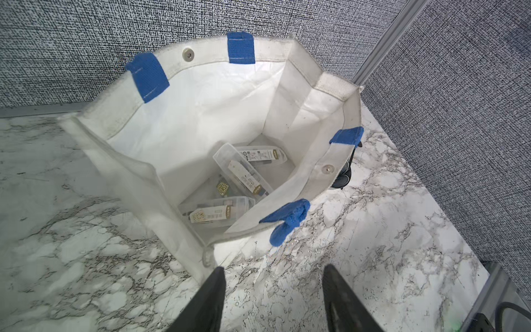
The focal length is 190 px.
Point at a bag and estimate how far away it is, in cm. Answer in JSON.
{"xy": [236, 89], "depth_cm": 30.0}
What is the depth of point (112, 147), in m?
0.162
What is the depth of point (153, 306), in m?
0.265
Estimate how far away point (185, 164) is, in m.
0.316
